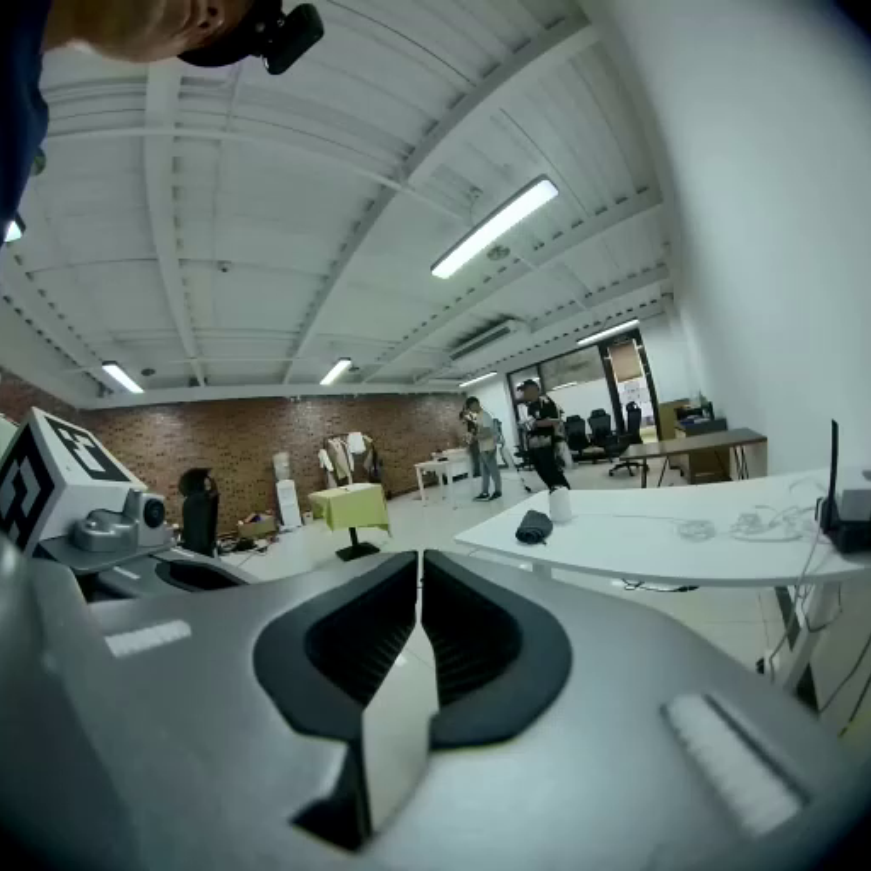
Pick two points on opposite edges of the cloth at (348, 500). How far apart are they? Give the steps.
Actual size ≈ 41.1 cm
Endpoints: (348, 485), (348, 528)
Size in the image = 528 - 485 = 43 px
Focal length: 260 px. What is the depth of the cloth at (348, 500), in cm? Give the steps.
Depth = focal length * actual size / size in the image = 260 * 41.1 / 43 = 248.5 cm
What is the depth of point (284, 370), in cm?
432.4
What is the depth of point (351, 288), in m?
2.618
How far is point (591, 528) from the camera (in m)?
0.630
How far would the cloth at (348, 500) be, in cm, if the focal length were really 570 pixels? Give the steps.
Depth = focal length * actual size / size in the image = 570 * 41.1 / 43 = 544.8 cm
